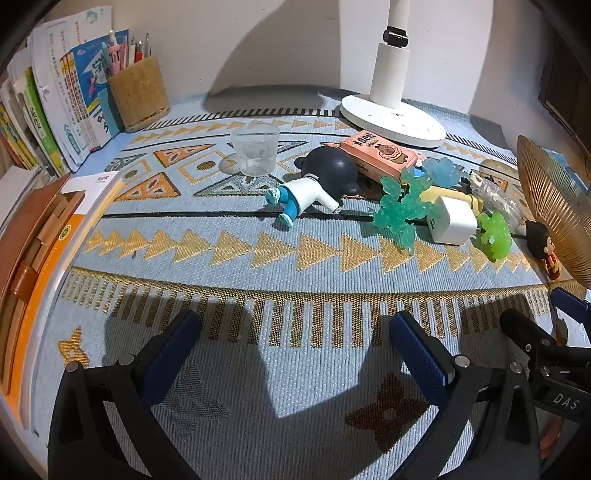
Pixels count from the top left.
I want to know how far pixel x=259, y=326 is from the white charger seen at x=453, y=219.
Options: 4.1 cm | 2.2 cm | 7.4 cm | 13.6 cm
13.6 cm
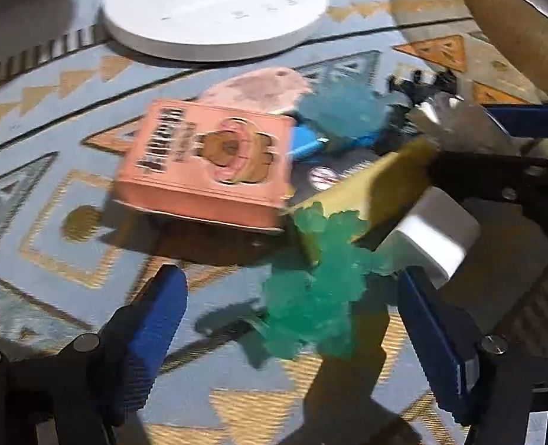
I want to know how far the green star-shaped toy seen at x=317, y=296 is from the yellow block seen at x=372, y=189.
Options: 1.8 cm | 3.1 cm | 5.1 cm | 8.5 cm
5.1 cm
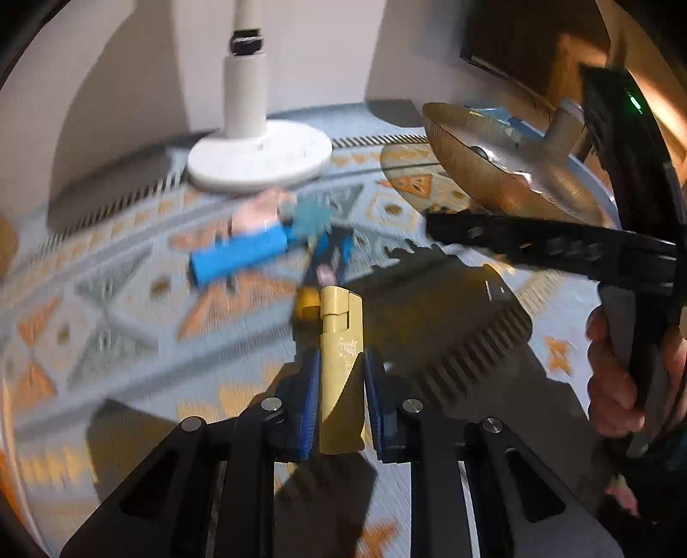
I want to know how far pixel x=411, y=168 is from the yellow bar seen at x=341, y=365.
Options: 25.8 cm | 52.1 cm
25.8 cm
